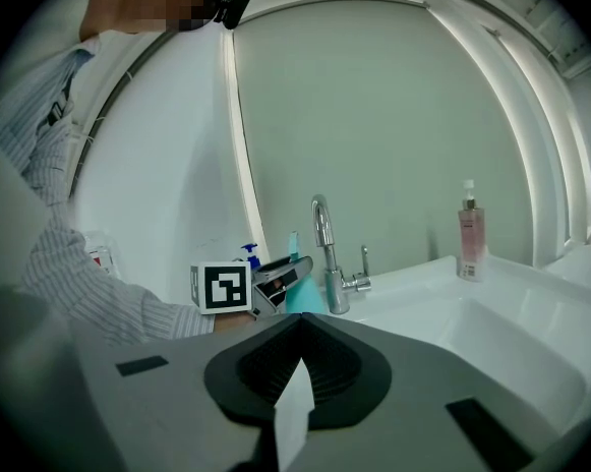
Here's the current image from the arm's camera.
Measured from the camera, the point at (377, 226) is 51.6 centimetres away.
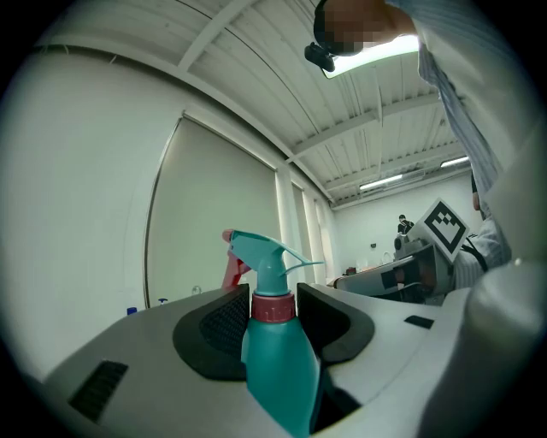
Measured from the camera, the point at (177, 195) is 86.2 centimetres away.
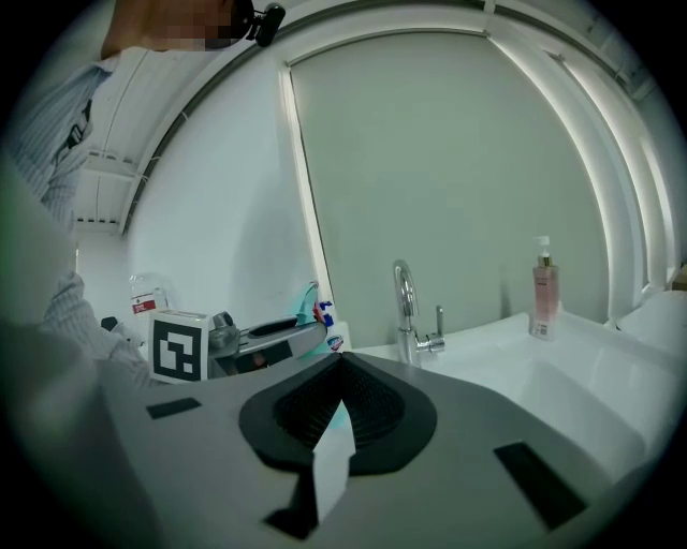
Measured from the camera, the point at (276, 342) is 15.3 centimetres away.
